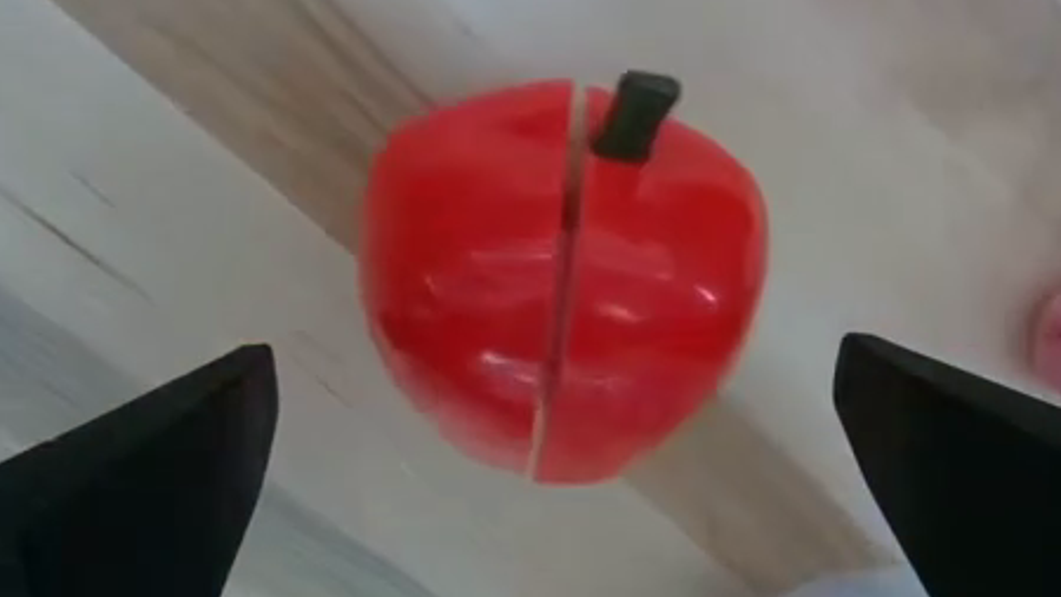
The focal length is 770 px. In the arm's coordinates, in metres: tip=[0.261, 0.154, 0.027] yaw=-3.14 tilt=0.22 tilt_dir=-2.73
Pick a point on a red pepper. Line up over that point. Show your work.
Red pepper: at (564, 277)
Going straight down, the gripper lands at: (554, 373)
Gap right in the image ≈ -0.003 m
Gap up in the image ≈ 0.018 m
Image right, in the arm's axes = (cos(yaw), sin(yaw)) = (cos(-3.14), sin(-3.14)) = (-1.000, -0.002)
Image up, in the arm's axes = (-sin(yaw), cos(yaw)) = (0.002, -1.000)
Move = gap right · image right + gap up · image up = -0.003 · (-1.000, -0.002) + 0.018 · (0.002, -1.000) = (0.003, -0.018) m
Target = tip + move = (0.261, 0.154) + (0.003, -0.018) = (0.264, 0.136) m
Distance to move = √(0.003² + (-0.018)²) = 0.018 m
Lined up already (within 0.02 m)? 0.018 < 0.02, so yes
